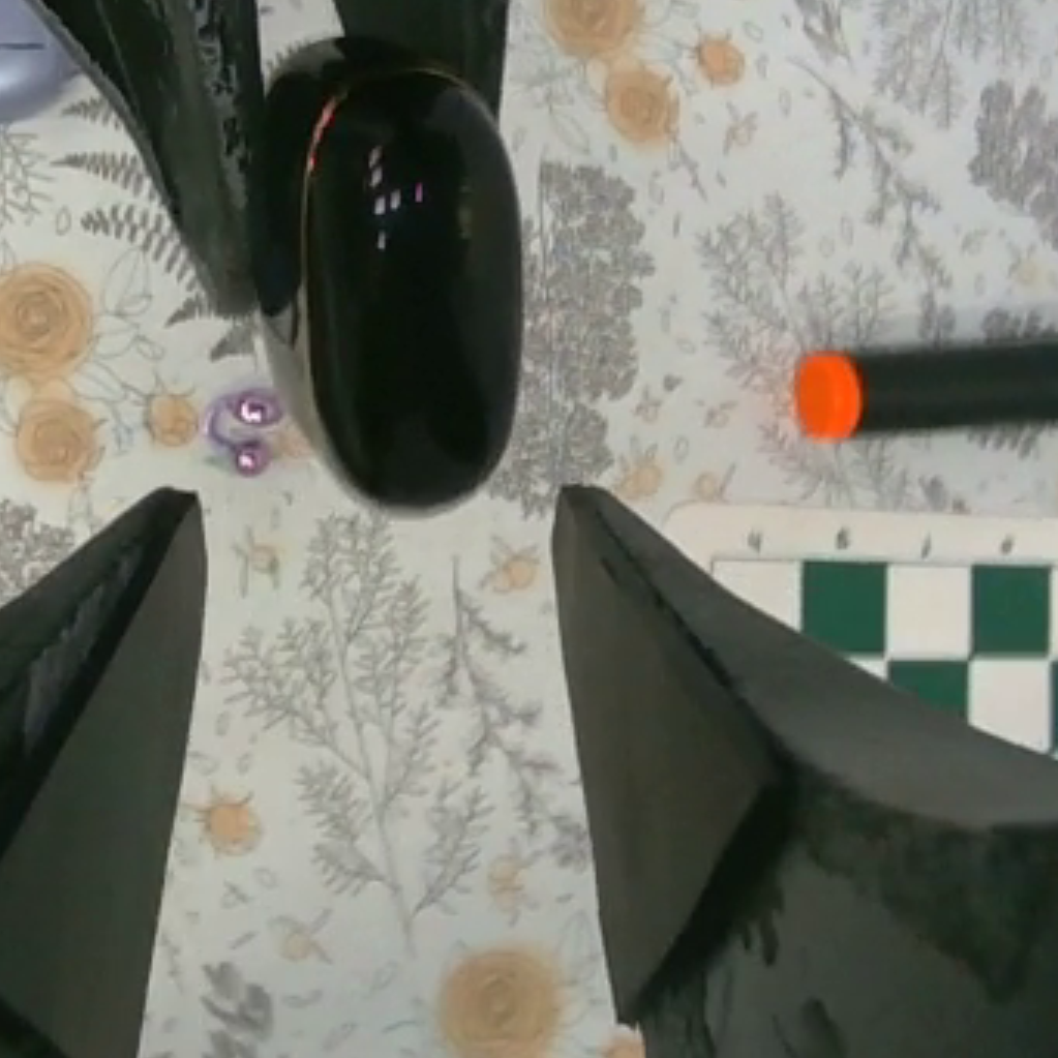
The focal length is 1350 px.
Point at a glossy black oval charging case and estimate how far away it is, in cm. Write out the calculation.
Location: (386, 190)
Opposite edges: (386, 44), (386, 507)
Size in the image = 507 − 44 = 463 px
True size ≈ 5.2 cm
Distance from the camera = focal length × true size ÷ size in the image = 1350 × 5.2 ÷ 463 = 15.2 cm
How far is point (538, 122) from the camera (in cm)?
50.4
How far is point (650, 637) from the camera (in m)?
0.10
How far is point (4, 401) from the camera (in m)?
0.45
